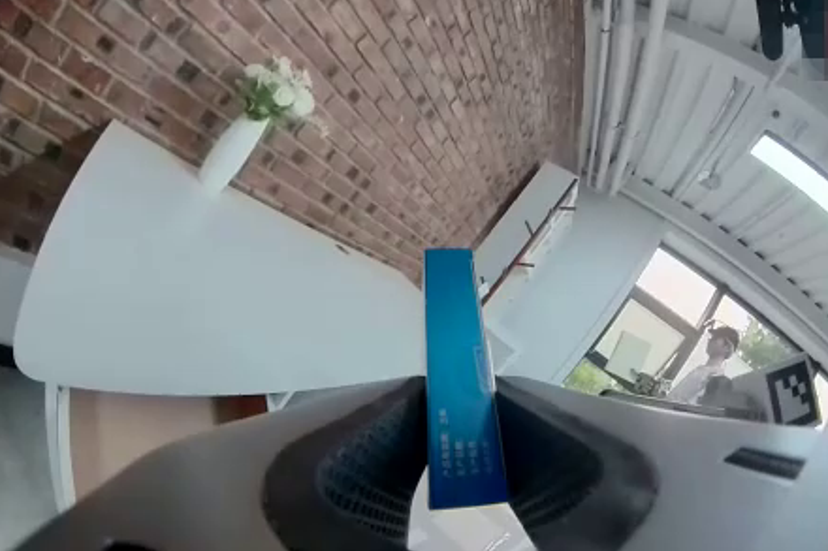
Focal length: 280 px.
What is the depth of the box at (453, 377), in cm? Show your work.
True span ≈ 2.4 cm
Edges: (428, 379), (494, 376)
Span in the image = √((494 − 428)² + (379 − 376)²) = 66 px
Distance = focal length × true span / span in the image = 280 × 2.4 / 66 = 10.2 cm
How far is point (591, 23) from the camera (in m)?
1.319
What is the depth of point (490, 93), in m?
1.134
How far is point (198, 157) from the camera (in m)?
0.504
